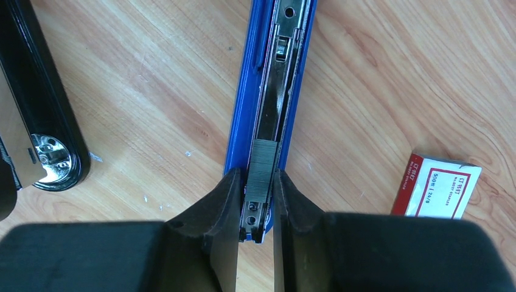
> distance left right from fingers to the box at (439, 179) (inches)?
Right 4.7 in
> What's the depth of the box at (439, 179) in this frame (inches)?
6.2 in
